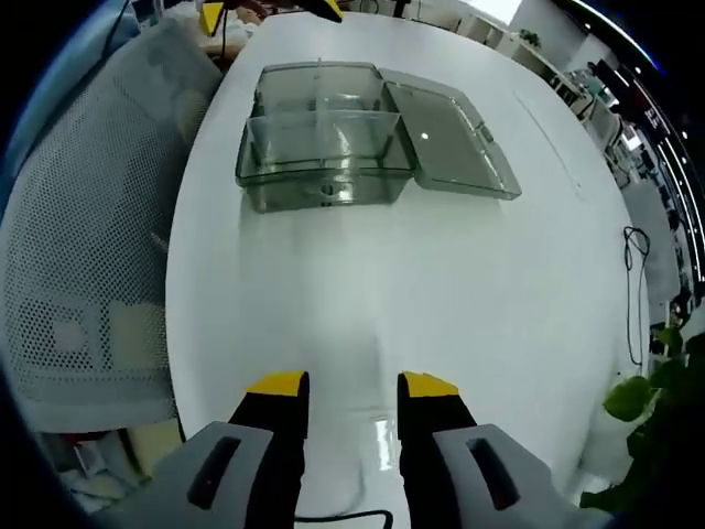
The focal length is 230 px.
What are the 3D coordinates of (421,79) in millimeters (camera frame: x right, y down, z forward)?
(78, -216, 192)

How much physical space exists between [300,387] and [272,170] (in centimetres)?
16.3

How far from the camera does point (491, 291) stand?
0.172 metres

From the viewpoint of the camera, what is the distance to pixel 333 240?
0.542 ft

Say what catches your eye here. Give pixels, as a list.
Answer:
- mesh chair (88, 277)

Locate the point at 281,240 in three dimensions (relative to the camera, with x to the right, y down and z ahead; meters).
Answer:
(-0.051, -0.020, 0.160)

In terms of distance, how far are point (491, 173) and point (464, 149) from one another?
0.034m

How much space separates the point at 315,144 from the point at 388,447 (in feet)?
0.785

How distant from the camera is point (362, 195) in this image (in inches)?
6.17

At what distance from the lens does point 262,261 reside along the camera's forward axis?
15.5 centimetres

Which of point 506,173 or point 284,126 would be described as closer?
point 284,126

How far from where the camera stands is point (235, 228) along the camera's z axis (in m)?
0.158

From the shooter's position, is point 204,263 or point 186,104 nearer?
point 204,263

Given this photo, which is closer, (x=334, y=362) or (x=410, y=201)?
(x=334, y=362)

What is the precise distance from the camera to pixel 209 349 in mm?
133

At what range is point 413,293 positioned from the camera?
16.2 centimetres

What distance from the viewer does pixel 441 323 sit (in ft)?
0.522

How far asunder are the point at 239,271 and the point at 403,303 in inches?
4.64
